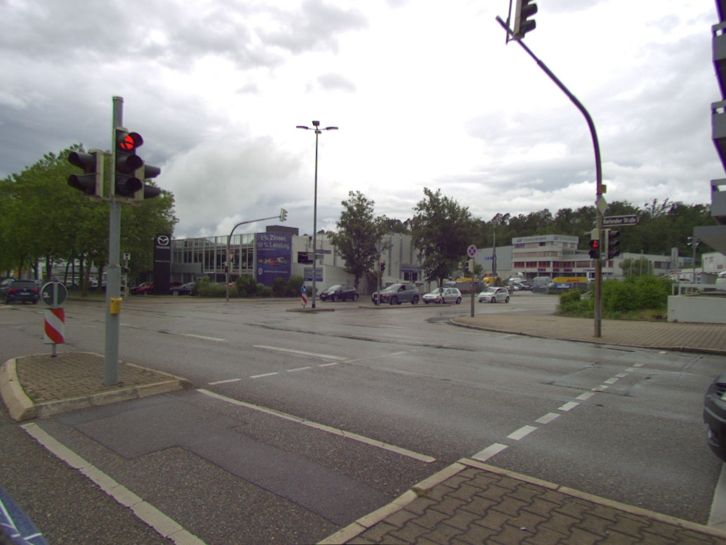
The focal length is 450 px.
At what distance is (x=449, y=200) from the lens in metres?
60.2

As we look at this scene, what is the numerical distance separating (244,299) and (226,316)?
18639 mm

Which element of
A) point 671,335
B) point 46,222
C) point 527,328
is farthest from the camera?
point 46,222

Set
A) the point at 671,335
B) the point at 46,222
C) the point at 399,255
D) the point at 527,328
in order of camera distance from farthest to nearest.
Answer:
1. the point at 399,255
2. the point at 46,222
3. the point at 527,328
4. the point at 671,335

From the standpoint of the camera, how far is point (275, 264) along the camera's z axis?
1859 inches

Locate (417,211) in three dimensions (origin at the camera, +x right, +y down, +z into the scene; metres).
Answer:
(6.59, -7.21, 55.35)

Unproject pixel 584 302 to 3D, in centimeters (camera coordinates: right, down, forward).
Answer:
(1248, 161, 2573)

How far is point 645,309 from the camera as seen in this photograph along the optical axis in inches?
751

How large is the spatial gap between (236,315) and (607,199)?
1509 centimetres

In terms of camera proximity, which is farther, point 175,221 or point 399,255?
point 399,255

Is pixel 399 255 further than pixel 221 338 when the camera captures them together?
Yes

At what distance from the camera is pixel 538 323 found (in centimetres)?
1707

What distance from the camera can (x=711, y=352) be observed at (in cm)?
1031

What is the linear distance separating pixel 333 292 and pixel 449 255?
72.4 ft

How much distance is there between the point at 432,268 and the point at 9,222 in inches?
1740

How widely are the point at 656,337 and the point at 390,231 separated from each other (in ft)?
123

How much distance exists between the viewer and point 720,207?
22.8m

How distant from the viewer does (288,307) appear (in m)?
28.0

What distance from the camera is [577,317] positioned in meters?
19.7

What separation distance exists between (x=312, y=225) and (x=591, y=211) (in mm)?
15786

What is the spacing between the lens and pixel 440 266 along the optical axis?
5624 cm

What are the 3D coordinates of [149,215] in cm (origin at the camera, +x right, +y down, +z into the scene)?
(-1977, -511, 4144)

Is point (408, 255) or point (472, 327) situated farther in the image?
point (408, 255)
